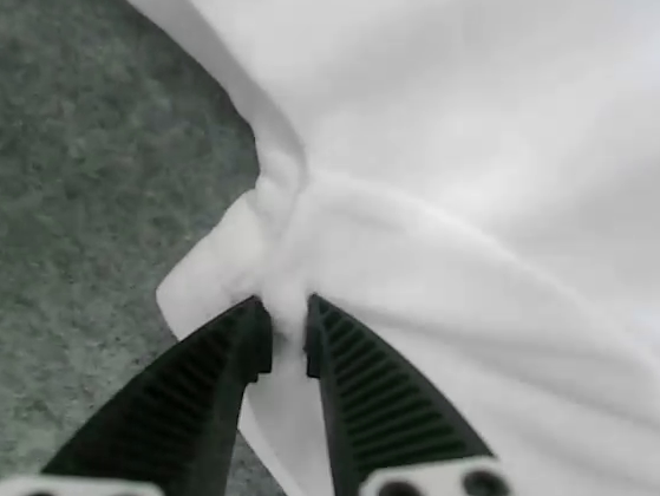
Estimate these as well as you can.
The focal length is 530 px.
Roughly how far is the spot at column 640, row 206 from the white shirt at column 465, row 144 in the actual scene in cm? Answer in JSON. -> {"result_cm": 4.1}
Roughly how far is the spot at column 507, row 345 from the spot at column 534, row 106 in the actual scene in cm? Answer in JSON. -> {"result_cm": 5.4}
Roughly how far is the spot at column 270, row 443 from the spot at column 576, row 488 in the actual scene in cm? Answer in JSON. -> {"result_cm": 8.3}
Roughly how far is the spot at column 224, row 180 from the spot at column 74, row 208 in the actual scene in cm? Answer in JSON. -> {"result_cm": 3.2}
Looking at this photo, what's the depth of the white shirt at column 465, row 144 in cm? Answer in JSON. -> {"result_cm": 11.0}
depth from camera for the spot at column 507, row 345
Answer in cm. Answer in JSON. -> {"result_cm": 12.7}
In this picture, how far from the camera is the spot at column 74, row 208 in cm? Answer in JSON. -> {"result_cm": 10.9}
